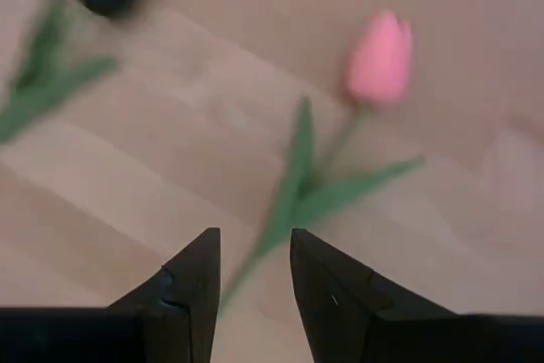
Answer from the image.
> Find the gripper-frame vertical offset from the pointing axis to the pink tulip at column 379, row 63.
5.5 cm up
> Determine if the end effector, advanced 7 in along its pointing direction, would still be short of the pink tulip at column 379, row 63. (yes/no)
no
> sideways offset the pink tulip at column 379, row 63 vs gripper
6.9 cm to the right
